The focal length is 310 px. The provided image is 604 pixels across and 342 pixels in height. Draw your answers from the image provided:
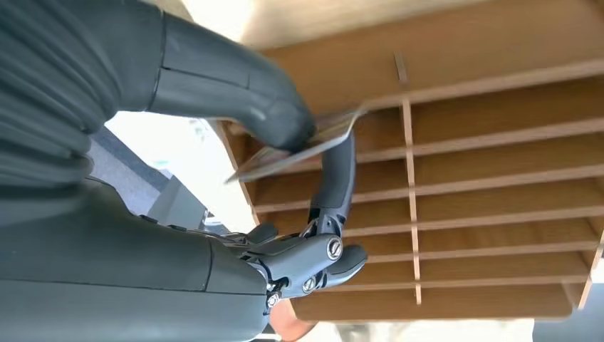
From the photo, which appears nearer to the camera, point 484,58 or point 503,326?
point 484,58

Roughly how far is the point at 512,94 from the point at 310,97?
4.29 inches

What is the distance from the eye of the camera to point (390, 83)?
0.153 metres

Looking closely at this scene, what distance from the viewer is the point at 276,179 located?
0.199 metres

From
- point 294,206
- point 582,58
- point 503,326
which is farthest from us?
point 503,326

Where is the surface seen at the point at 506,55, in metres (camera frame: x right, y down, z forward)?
(0.099, -0.057, 0.145)

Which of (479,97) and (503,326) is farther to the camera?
(503,326)

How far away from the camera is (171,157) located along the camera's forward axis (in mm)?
245

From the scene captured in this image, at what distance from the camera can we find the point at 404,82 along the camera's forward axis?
151 mm

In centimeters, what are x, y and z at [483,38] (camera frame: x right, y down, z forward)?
(9.4, -7.0, 15.7)

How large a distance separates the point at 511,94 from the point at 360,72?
8.2 cm

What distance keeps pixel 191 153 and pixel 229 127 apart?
0.285 ft

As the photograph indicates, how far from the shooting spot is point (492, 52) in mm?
149

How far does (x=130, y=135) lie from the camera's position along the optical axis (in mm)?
222

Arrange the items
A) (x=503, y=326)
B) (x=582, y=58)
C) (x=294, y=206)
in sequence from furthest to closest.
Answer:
(x=503, y=326), (x=294, y=206), (x=582, y=58)

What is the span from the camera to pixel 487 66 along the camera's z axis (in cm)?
14.4

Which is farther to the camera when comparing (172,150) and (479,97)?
(172,150)

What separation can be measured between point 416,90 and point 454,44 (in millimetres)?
41

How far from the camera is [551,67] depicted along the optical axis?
5.28 inches

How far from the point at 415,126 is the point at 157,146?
0.606 feet

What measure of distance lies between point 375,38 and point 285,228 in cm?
13.1

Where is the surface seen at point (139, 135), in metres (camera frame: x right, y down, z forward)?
(-0.118, -0.029, 0.222)

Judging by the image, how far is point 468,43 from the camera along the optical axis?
15.7 centimetres
